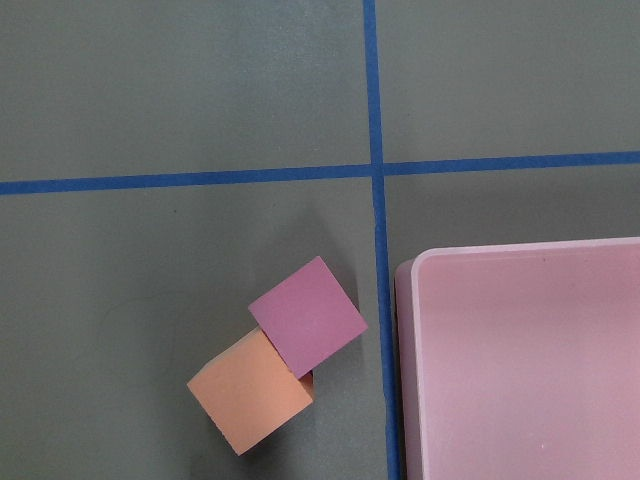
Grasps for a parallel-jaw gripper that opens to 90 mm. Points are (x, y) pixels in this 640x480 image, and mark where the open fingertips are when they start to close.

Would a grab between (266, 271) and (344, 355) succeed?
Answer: Yes

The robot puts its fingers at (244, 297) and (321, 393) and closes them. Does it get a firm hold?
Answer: Yes

